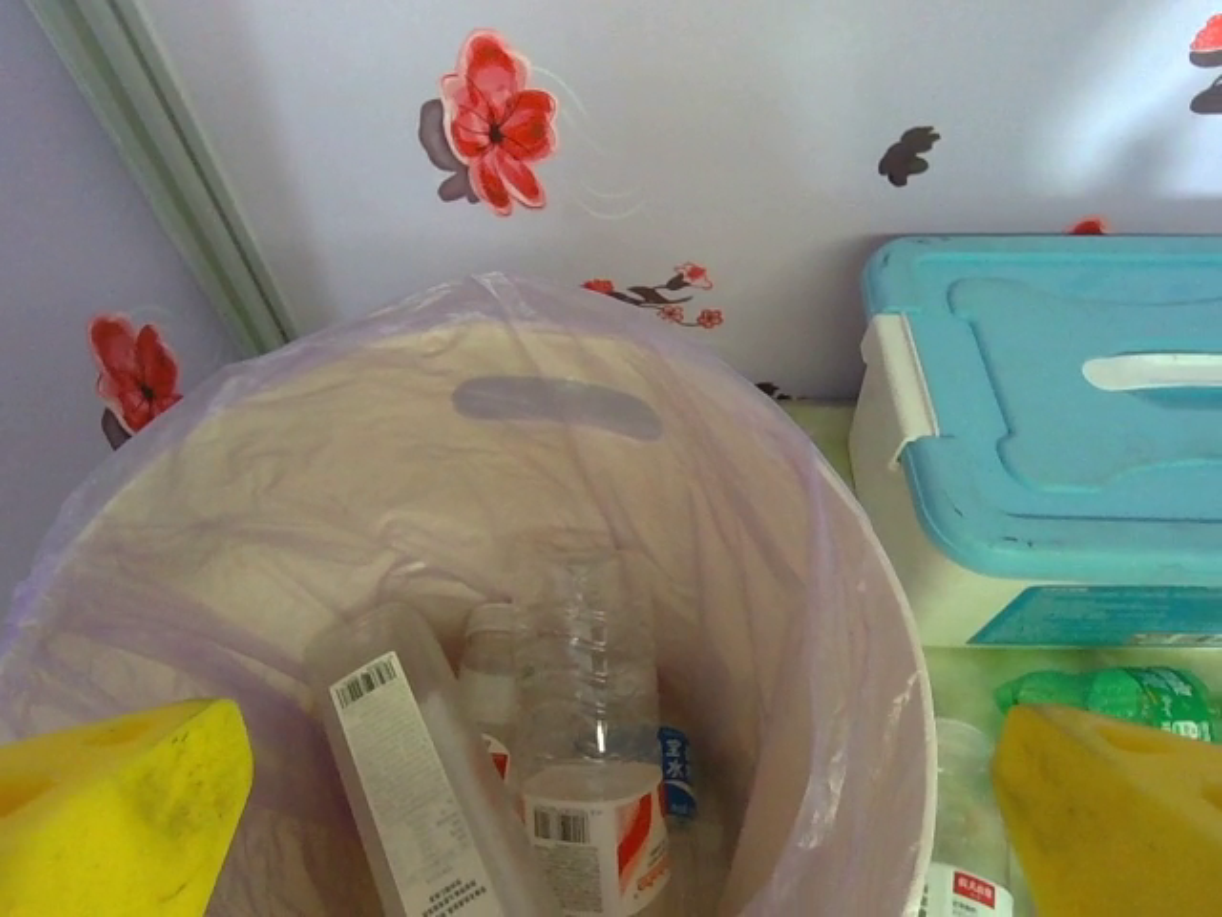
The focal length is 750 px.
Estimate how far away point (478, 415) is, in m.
0.316
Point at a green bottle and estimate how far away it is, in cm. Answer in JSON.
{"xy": [1165, 698], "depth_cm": 43.1}
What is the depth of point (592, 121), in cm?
46.6
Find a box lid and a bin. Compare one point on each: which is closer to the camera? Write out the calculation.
Box lid: at (1066, 352), depth ≈ 43.2 cm
Bin: at (363, 467), depth ≈ 31.8 cm
Compare the depths: 31.8 < 43.2
Closer to the camera: bin
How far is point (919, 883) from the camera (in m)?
0.174
